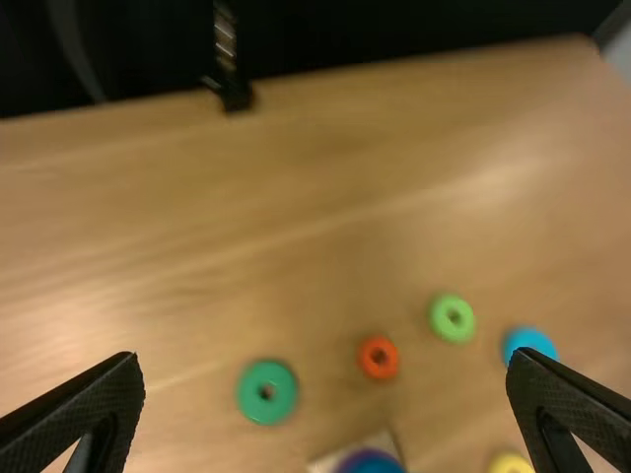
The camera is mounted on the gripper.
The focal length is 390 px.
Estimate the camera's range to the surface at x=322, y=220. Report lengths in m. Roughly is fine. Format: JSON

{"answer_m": 0.47}

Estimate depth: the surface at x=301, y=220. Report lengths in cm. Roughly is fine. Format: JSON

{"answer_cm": 47}

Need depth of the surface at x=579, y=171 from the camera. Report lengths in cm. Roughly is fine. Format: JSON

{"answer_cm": 59}

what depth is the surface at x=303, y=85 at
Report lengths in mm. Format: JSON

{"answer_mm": 555}

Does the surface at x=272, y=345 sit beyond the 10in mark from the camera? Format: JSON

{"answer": true}

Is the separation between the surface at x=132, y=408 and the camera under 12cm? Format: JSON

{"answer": true}

